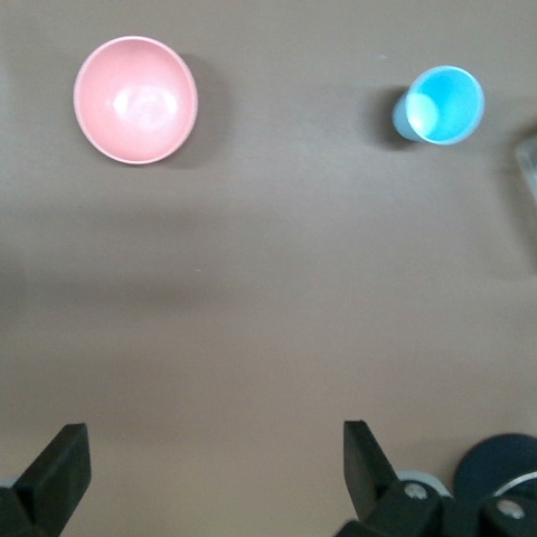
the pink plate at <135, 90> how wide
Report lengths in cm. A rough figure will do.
13 cm
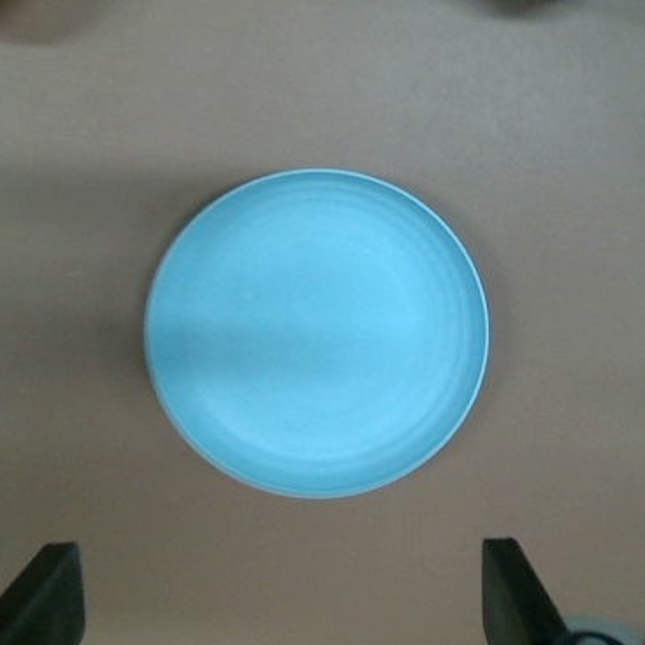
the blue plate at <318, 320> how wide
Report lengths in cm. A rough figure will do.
20 cm
